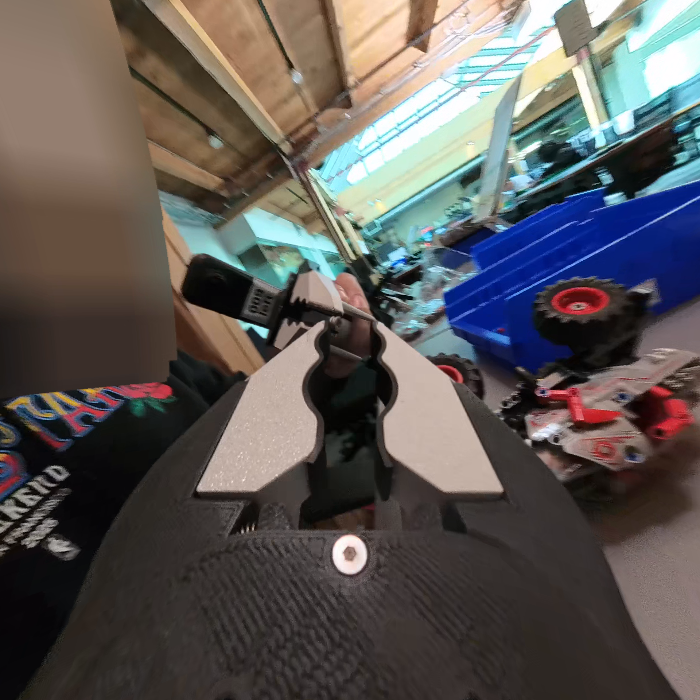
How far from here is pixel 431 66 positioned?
14.001ft

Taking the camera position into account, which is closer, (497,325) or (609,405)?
(609,405)

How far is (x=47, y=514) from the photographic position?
162mm

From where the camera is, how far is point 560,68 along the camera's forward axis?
444.4cm

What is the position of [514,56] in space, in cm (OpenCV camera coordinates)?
(260.7, -463.5, 464.1)

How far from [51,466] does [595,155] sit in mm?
3991

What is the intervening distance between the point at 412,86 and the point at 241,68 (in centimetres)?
260.1

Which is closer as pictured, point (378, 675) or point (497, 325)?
point (378, 675)

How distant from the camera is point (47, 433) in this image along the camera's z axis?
0.599 feet

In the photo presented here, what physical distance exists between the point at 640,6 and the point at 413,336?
7381 mm

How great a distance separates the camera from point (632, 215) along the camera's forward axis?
432 mm

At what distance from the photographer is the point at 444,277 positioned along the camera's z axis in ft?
2.961

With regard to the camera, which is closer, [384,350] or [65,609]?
[384,350]

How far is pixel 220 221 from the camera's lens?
4.853 metres

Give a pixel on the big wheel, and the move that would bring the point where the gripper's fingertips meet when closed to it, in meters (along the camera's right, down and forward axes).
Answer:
[579,303], offset (0.169, -0.020, 0.063)

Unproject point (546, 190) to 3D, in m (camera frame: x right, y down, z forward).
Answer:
(2.074, -1.678, 3.096)

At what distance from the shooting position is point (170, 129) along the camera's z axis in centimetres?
336.5

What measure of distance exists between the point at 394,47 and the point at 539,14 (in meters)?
1.819
